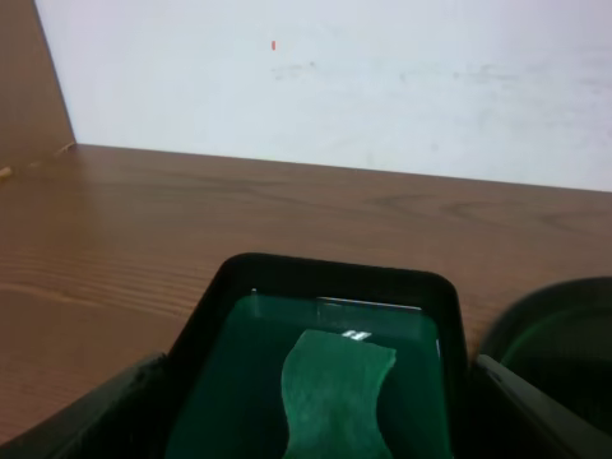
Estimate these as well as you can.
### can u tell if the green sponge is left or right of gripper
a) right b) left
a

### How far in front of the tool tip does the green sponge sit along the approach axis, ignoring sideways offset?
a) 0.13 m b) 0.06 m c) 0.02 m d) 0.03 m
a

